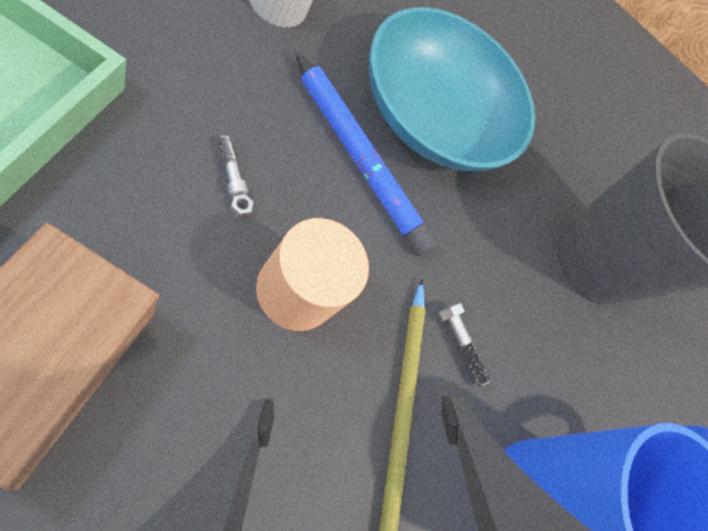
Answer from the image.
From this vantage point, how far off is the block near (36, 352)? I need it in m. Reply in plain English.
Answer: 0.191 m, roughly.
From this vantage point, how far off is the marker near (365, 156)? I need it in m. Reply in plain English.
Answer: 0.305 m, roughly.
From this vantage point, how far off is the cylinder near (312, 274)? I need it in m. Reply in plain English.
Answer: 0.233 m, roughly.
